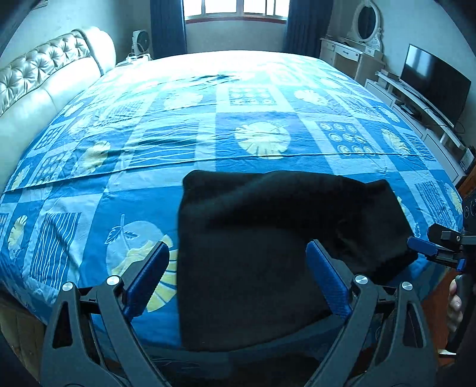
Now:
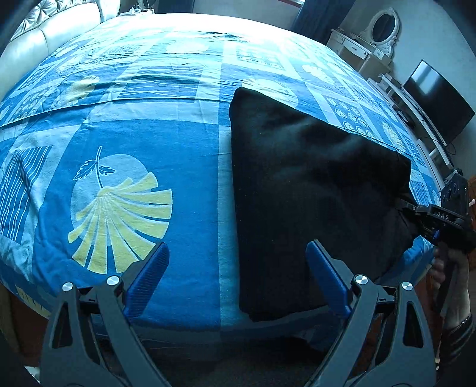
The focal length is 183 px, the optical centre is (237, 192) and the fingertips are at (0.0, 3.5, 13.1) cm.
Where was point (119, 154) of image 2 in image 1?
[139, 220]
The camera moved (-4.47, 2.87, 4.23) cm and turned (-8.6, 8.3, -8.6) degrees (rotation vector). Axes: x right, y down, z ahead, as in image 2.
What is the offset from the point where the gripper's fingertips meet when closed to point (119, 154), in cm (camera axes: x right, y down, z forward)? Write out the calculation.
Match in image 1: (139, 220)
Lens distortion: too large to triangulate
Depth ≈ 18.6 cm
Right of the camera ≈ -14.4 cm
Down from the camera ≈ -4.7 cm
From the fingertips = (right, down, depth) - fingertips = (-14.4, -4.7, 18.6) - (0.0, 3.5, 13.1) = (-14.4, -8.2, 5.5) cm
Would the fingertips close on that exact spot? no
